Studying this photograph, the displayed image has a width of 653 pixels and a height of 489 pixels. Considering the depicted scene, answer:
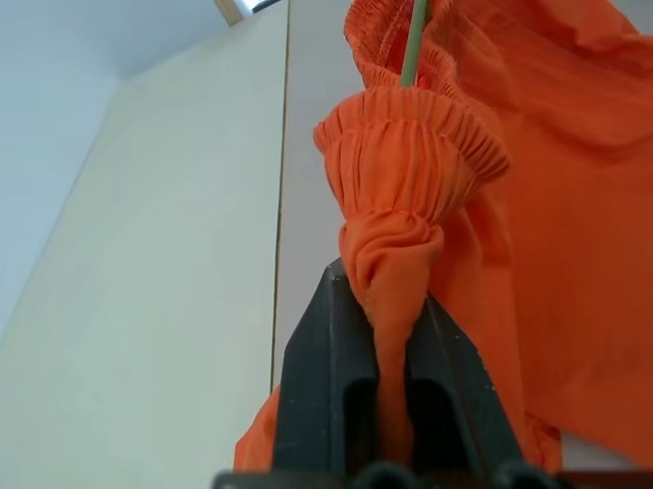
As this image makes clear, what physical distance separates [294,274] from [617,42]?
271mm

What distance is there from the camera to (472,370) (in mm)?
62

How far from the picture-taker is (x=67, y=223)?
56.6cm

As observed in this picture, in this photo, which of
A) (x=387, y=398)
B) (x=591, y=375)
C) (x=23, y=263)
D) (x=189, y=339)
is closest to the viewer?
(x=387, y=398)

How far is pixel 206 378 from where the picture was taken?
31.8 cm

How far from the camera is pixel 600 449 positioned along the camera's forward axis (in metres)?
0.179

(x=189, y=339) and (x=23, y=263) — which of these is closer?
(x=189, y=339)

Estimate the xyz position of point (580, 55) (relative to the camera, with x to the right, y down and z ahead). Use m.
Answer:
(0.160, -0.119, 0.250)

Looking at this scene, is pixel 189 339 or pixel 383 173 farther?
pixel 189 339

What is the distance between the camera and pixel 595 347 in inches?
7.67

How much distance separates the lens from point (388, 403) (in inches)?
2.49

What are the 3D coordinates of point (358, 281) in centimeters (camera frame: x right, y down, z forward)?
(0.6, 0.6, 6.8)

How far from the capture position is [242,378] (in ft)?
0.996

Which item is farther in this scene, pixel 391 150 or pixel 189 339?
pixel 189 339

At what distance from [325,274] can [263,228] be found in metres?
0.309

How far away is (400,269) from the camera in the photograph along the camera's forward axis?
6.6 centimetres

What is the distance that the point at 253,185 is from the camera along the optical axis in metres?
0.423

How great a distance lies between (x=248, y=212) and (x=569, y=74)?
0.287 metres

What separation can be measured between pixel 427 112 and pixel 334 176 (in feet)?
0.071

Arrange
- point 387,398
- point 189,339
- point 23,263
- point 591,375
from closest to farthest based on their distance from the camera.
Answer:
point 387,398 → point 591,375 → point 189,339 → point 23,263

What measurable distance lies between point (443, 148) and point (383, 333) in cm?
3.8

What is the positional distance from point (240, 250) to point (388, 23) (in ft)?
0.916

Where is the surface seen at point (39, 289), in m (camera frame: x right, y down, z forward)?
(-0.363, 0.057, 0.504)
